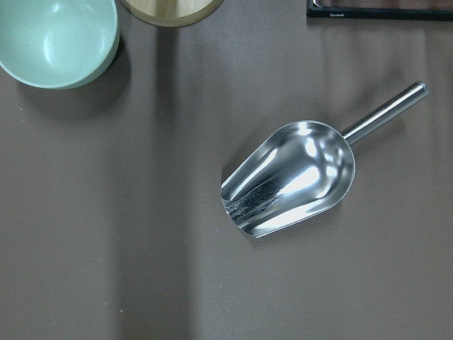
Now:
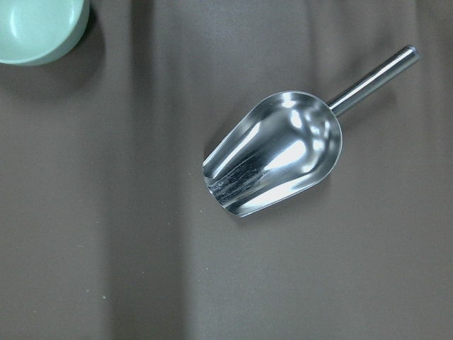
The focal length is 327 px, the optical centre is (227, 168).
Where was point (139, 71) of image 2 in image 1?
[163, 95]
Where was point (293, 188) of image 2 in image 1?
[306, 211]
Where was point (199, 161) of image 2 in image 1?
[217, 182]
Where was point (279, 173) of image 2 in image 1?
[294, 197]
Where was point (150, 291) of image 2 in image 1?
[166, 306]
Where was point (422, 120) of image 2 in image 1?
[429, 150]
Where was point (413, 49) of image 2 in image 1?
[423, 85]
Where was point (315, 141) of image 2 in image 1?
[328, 167]
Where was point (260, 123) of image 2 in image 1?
[277, 149]
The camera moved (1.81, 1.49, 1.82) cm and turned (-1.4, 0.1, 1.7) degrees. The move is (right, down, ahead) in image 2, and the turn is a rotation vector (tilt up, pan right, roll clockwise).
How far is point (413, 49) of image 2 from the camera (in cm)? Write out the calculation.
In image 1: (423, 85)
Lens distortion: small
Corrected for the turn = (423, 85) rotated by (1.4, -0.1, -1.7) degrees = (421, 71)
Parallax in y = 71 − 49 = 22 px
Pixels from centre = 71 − 168 = -97 px
Depth = (focal length × move down − pixels from centre × move ahead) / parallax = (327 × 1.49 − (-97) × 1.82) / 22 = (487.23 − (-176.54)) / 22 = 663.77 / 22 = 30.2 cm
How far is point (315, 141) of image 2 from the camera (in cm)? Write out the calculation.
In image 1: (328, 167)
Lens distortion: small
Corrected for the turn = (328, 167) rotated by (1.4, -0.1, -1.7) degrees = (327, 156)
Parallax in y = 156 − 141 = 15 px
Pixels from centre = 156 − 168 = -12 px
Depth = (focal length × move down − pixels from centre × move ahead) / parallax = (327 × 1.49 − (-12) × 1.82) / 15 = (487.23 − (-21.84)) / 15 = 509.07 / 15 = 33.9 cm
